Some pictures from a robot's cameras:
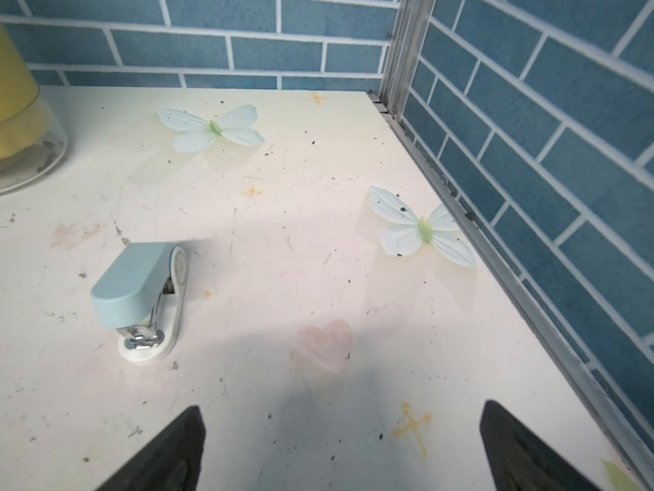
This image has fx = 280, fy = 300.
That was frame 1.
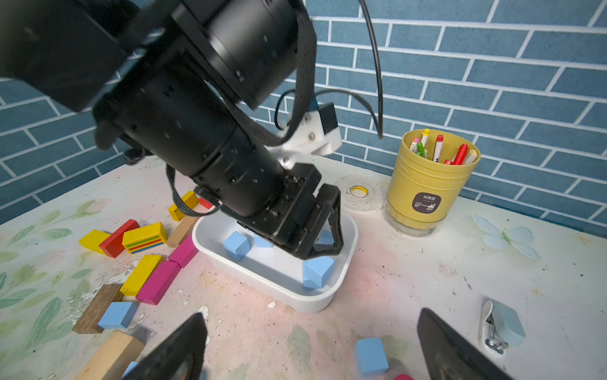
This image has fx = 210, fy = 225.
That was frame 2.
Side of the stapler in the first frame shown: left.
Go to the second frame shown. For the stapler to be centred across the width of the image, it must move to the left.
